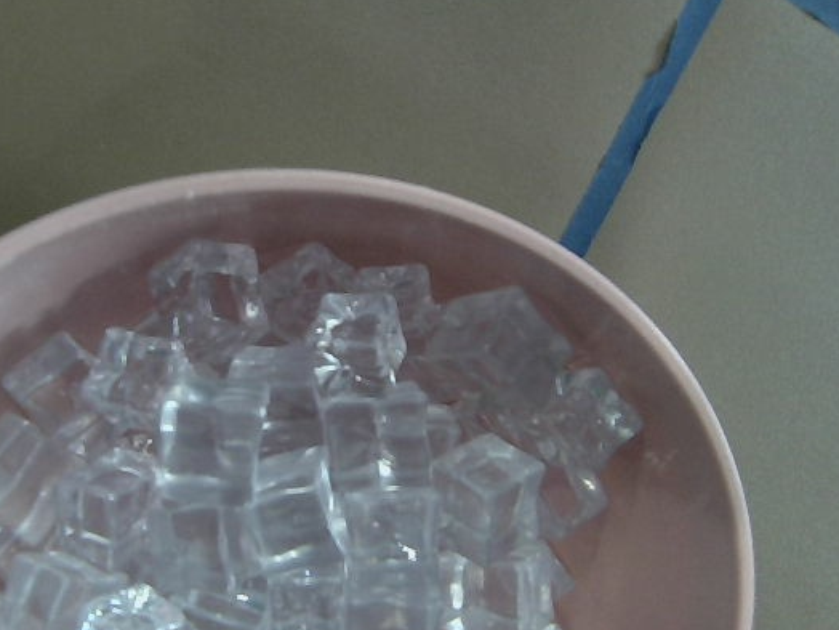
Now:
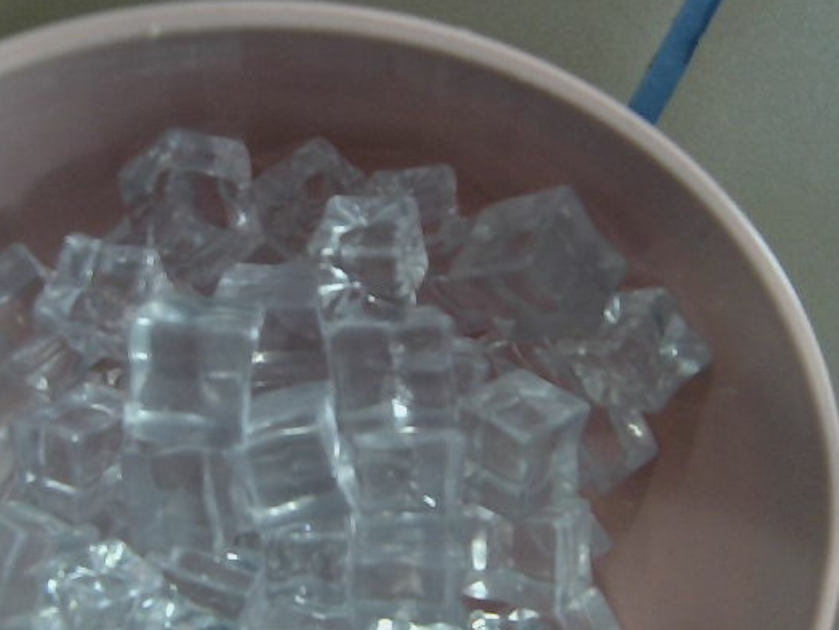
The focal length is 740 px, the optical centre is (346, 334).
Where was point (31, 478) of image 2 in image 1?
[69, 531]
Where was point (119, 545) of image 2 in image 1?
[145, 589]
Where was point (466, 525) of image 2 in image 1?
[443, 569]
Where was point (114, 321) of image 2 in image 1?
[146, 401]
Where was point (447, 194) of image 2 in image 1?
[422, 287]
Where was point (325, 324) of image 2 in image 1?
[320, 399]
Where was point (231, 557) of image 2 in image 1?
[241, 598]
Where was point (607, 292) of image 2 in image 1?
[555, 370]
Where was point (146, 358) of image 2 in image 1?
[172, 430]
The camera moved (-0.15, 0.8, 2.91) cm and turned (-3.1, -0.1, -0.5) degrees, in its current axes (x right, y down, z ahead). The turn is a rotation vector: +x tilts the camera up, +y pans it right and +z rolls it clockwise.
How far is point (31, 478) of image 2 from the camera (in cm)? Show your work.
In image 1: (69, 531)
Lens distortion: small
Without the rotation = (69, 531) rotated by (3.1, 0.1, 0.5) degrees = (72, 486)
Parallax in x = 72 - 31 = 41 px
Pixels from centre = 72 - 346 = -274 px
Depth = (focal length · move right - pixels from centre · move ahead) / parallax = (740 · (-0.15) - (-274) · 2.91) / 41 = (-111 - (-797.34)) / 41 = 686.34 / 41 = 16.7 cm
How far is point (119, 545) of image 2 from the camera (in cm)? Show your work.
In image 1: (145, 589)
Lens distortion: small
Without the rotation = (145, 589) rotated by (3.1, 0.1, 0.5) degrees = (148, 543)
Parallax in x = 148 - 119 = 29 px
Pixels from centre = 148 - 346 = -198 px
Depth = (focal length · move right - pixels from centre · move ahead) / parallax = (740 · (-0.15) - (-198) · 2.91) / 29 = (-111 - (-576.18)) / 29 = 465.18 / 29 = 16.0 cm
